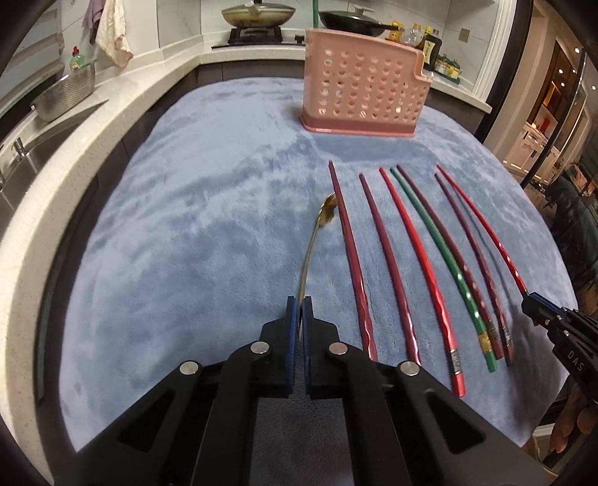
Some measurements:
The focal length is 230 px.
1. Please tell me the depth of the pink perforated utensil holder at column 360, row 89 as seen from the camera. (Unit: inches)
approx. 9.5 inches
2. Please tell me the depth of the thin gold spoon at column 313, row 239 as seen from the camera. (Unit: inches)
approx. 7.1 inches
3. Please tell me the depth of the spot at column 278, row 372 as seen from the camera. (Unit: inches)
approx. 2.8 inches
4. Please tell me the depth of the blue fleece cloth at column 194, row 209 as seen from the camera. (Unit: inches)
approx. 7.5 inches
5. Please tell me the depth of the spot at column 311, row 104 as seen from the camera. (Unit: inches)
approx. 10.4 inches
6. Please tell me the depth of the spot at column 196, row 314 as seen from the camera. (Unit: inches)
approx. 5.4 inches
